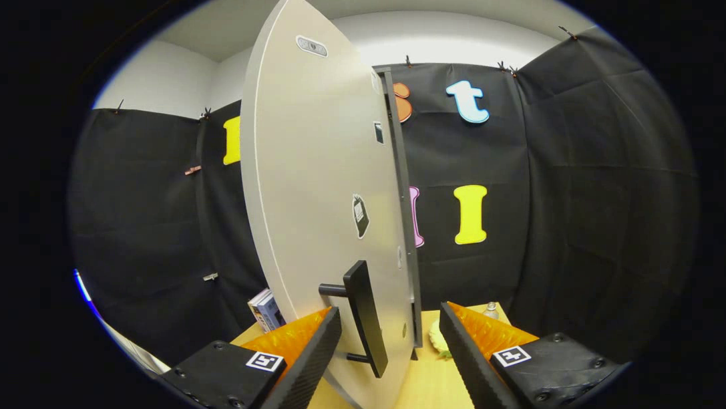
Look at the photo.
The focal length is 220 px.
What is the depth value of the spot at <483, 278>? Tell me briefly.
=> Its depth is about 95.8 centimetres.
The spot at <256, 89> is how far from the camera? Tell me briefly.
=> The spot at <256, 89> sits about 10.2 centimetres away.
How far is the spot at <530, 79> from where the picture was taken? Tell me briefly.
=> I'd say 68.8 centimetres.
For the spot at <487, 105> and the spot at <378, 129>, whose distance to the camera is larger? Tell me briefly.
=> The spot at <487, 105>, by depth.
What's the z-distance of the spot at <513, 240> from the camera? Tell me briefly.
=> I'd say 91.4 centimetres.
